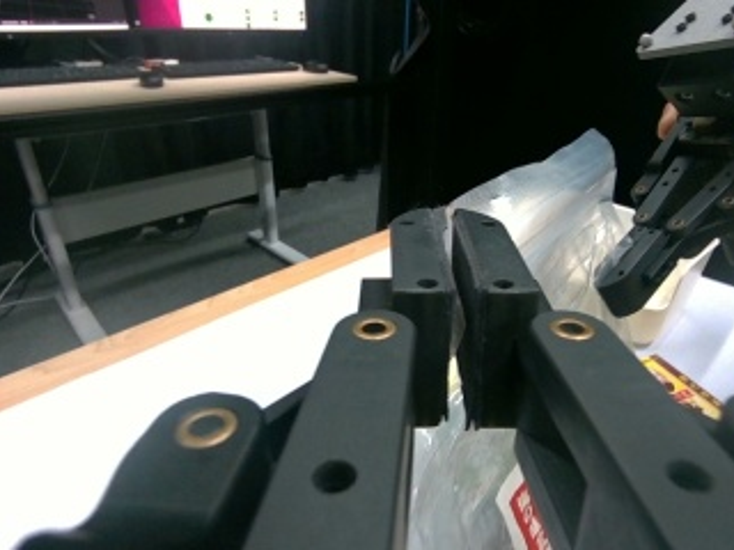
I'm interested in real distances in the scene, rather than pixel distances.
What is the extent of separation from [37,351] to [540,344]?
1.815m

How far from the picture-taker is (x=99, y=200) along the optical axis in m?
1.668

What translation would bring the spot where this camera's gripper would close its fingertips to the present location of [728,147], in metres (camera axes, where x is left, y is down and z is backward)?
(-0.154, -0.068, -0.113)

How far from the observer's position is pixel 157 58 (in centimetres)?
186.9

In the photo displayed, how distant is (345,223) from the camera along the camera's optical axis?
2410 millimetres

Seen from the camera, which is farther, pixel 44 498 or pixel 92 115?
pixel 92 115

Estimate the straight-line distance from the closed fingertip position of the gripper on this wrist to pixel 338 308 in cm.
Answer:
44.8

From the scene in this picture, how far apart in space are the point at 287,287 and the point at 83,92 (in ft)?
3.126

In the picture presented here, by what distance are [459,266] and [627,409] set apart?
48 mm

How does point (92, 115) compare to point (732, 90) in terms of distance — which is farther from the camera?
point (92, 115)

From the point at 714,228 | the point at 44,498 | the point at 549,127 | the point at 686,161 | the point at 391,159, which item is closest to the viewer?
the point at 714,228

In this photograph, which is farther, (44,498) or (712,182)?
(44,498)

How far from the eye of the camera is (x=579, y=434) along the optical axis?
0.198 ft

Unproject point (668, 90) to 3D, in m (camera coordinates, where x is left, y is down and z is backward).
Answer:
(-0.157, -0.097, -0.245)

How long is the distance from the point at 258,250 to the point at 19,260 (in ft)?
2.857

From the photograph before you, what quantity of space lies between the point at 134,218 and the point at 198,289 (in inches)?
12.76

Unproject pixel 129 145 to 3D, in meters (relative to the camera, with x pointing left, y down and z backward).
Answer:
(0.907, -0.500, -1.984)

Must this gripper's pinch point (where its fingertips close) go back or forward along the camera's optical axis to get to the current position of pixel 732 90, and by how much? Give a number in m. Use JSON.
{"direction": "forward", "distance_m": 0.106}

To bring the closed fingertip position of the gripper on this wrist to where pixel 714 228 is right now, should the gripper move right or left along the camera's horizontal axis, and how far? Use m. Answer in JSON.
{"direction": "right", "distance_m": 0.139}

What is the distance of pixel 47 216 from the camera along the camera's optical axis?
154.3 centimetres

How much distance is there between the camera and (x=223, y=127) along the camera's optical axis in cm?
223.4

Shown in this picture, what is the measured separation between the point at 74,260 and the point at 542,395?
2.275m

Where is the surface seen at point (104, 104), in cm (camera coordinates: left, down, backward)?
(56.3, -36.9, -111.5)

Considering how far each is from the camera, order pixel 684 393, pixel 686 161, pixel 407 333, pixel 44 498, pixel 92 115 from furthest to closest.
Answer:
pixel 92 115 > pixel 684 393 > pixel 44 498 > pixel 686 161 > pixel 407 333

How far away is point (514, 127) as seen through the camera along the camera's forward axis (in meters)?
1.282

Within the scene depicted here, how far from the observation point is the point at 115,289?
6.114ft

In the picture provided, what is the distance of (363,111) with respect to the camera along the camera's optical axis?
2821 mm
